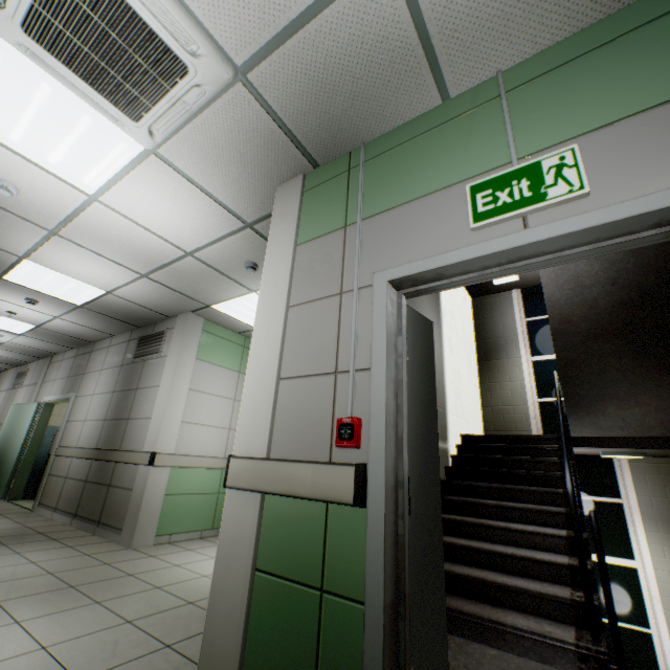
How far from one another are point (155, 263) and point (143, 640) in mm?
3572

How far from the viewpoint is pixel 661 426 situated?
160 inches

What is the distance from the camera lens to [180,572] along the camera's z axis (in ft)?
11.4

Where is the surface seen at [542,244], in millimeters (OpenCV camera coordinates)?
(915, -399, 1476)

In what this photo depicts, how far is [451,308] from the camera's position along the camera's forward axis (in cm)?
638

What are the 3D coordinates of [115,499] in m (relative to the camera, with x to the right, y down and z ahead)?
(-3.14, 2.36, 4.79)

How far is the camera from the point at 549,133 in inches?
64.1

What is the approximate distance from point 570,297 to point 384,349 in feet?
9.19

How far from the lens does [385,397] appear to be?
5.29 ft

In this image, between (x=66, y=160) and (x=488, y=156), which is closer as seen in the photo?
(x=488, y=156)

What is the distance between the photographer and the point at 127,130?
2.37m

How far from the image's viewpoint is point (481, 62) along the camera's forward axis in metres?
1.88

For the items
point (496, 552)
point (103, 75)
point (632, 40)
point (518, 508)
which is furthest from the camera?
point (518, 508)

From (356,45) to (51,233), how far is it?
376cm

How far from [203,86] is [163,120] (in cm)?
43

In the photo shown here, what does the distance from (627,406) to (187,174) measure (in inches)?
212

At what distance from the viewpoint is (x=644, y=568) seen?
5.14 meters

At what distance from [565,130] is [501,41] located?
0.66 metres

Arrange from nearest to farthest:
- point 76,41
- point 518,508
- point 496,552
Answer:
point 76,41 → point 496,552 → point 518,508

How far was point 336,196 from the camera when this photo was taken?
7.83 ft

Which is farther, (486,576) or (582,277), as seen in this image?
(582,277)

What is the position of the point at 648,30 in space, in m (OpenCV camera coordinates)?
(1.43, -1.38, 1.52)

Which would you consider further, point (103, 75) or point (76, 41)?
point (103, 75)
